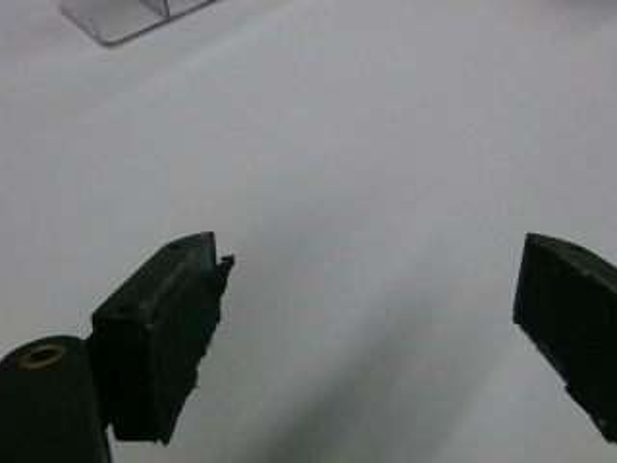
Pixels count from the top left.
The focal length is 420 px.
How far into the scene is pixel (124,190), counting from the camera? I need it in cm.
The camera is 19.5 cm from pixel (124,190).
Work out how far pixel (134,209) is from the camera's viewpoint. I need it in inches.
I'd say 7.4 in.
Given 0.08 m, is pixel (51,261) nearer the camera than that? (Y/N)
N
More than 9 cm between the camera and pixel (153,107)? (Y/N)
Y
